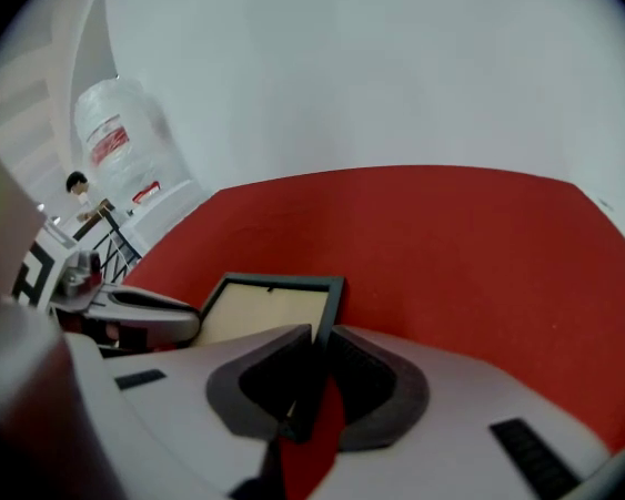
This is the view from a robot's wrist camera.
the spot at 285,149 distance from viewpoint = 16 inches
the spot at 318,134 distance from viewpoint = 14 inches
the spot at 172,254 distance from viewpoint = 12 inches
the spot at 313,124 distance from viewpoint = 14 inches
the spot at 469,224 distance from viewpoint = 7 inches
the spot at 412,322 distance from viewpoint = 5 inches
